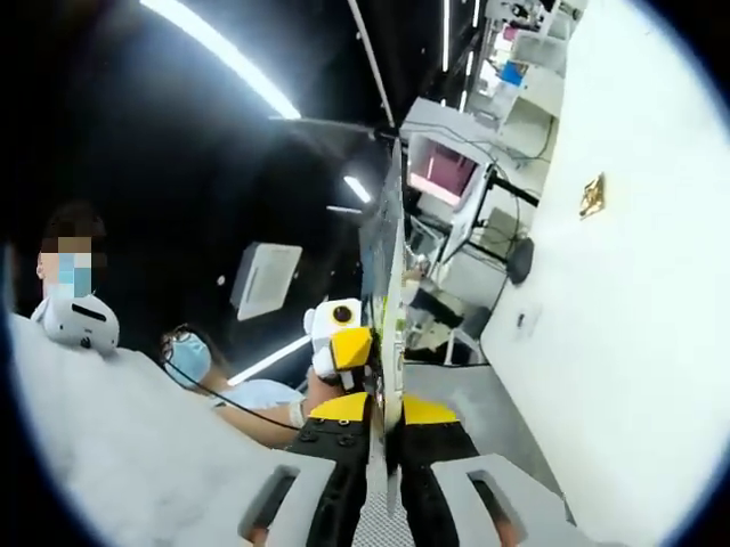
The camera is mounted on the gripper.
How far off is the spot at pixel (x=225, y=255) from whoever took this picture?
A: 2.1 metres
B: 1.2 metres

A

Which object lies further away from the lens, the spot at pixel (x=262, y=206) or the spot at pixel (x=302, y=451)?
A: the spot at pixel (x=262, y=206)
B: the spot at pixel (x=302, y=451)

A

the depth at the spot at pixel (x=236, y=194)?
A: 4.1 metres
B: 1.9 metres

B

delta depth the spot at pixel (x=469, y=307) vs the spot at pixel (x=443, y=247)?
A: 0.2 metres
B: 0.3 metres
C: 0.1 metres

B

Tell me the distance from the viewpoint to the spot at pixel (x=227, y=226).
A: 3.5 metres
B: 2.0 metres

B

